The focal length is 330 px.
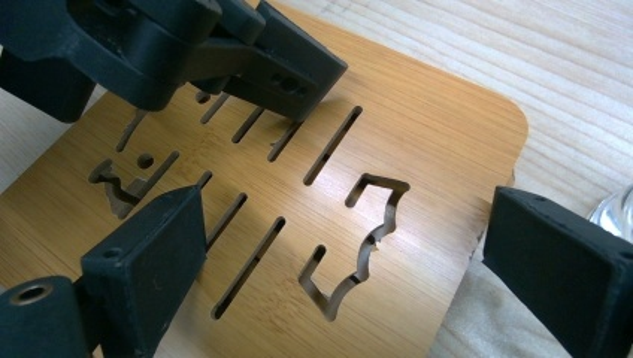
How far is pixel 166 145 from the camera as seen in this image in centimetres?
10.5

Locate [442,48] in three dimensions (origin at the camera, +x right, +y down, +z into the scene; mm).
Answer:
(61, -62, 154)

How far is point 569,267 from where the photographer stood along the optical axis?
0.063 m

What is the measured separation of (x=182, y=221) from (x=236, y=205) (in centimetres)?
2.3

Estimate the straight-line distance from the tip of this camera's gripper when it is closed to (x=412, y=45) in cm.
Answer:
9.1

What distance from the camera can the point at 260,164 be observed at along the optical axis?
0.099m

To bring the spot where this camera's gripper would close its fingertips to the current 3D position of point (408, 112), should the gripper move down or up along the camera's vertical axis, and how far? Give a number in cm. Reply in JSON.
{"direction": "up", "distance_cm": 2.7}

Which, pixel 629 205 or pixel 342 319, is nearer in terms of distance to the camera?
pixel 342 319

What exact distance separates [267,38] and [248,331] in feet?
0.246

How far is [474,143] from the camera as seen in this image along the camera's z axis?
0.094 metres

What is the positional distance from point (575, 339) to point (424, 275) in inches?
1.22

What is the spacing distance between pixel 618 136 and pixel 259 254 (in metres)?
0.149

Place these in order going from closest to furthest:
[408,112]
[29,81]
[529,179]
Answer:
[29,81] < [408,112] < [529,179]

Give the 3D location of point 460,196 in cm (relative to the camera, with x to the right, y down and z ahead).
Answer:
(4.0, 0.5, 8.9)

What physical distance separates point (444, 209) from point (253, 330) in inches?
2.35

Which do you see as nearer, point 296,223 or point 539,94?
point 296,223

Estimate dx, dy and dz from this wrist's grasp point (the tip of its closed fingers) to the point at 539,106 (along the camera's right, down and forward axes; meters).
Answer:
(0.088, -0.038, 0.026)

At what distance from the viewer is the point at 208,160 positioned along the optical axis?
0.102m

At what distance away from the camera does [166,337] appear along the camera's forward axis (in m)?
0.085

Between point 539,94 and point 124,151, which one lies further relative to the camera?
point 539,94

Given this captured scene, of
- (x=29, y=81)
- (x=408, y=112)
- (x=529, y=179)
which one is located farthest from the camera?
(x=529, y=179)

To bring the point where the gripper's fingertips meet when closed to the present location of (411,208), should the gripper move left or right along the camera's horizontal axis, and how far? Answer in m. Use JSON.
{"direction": "right", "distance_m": 0.018}

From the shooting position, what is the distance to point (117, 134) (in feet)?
0.356

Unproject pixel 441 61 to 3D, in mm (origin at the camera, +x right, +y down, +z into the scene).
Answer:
(59, -55, 151)

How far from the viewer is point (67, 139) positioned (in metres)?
0.110

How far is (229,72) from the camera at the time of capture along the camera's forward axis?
71mm

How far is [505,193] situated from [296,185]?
55mm
